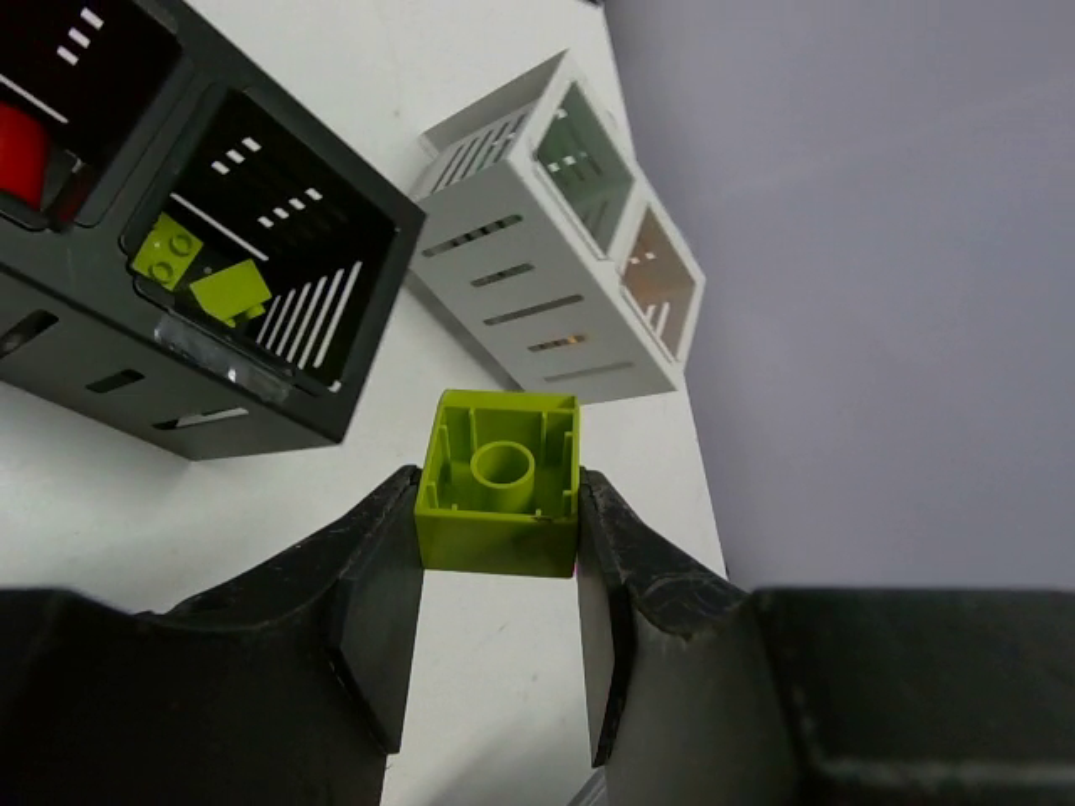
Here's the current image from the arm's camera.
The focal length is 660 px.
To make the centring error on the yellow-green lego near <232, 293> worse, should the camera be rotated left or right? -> right
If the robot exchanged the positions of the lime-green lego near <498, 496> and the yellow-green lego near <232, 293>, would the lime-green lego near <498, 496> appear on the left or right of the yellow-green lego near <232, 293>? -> left
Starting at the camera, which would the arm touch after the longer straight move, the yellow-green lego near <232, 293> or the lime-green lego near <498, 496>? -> the yellow-green lego
